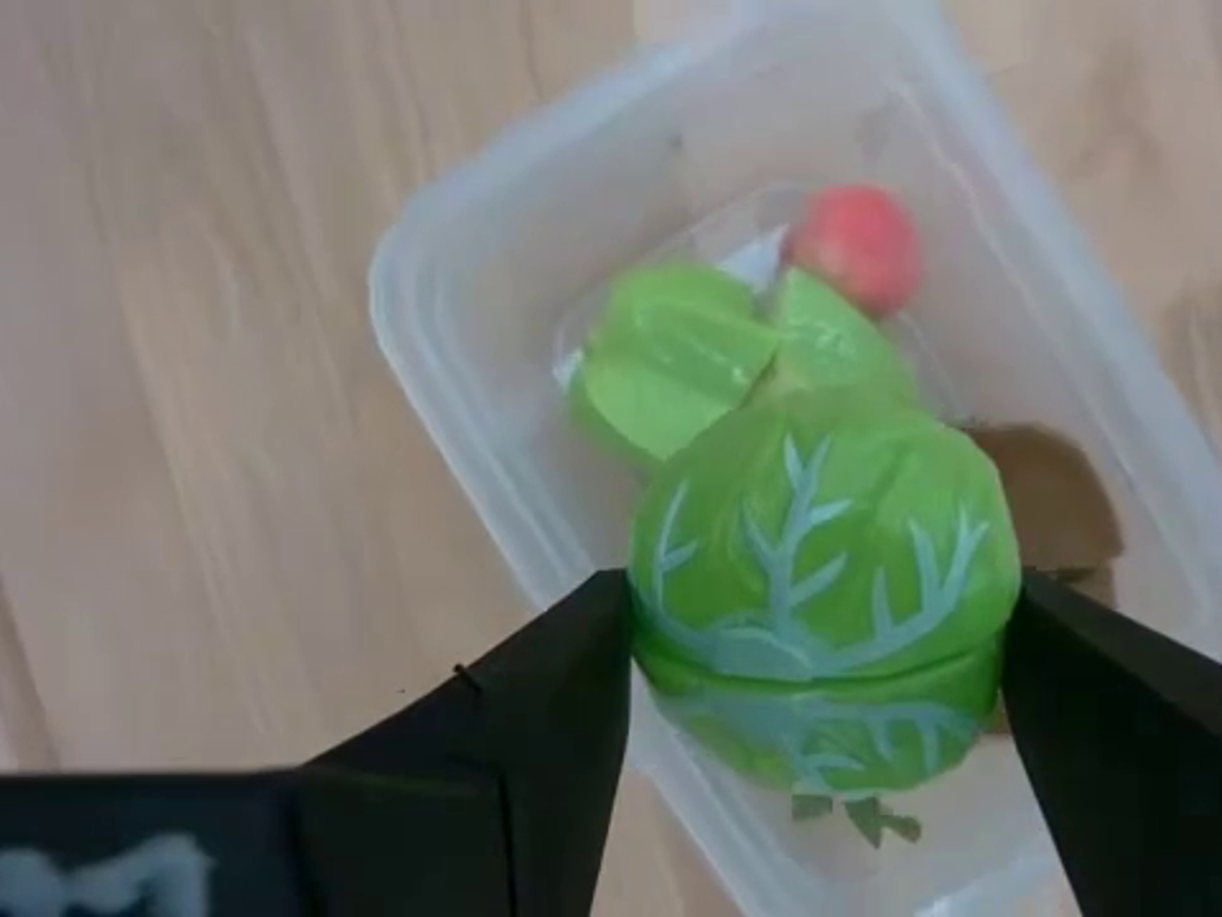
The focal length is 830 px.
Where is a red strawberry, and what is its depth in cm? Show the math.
Pixel: (851, 240)
Edge pixels: (806, 209), (919, 279)
Size in pixels = sqrt((919 - 806)^2 + (279 - 209)^2) = 133 px
Physical size ≈ 2.9 cm
Distance = focal length * physical size / size in pixels = 830 * 2.9 / 133 = 18.1 cm
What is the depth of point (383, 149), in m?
0.201
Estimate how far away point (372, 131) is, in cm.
20.1
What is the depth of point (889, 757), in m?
0.094
